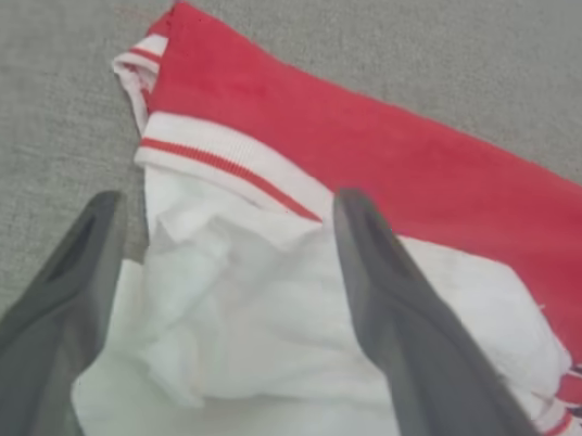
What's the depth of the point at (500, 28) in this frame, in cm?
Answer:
29.2
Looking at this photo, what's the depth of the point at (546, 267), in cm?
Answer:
21.2
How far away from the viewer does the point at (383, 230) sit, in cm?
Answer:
9.3
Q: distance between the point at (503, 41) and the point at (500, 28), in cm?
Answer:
1.1
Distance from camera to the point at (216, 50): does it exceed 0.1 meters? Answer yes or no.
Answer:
yes
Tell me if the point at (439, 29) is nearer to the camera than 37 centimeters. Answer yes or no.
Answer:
yes
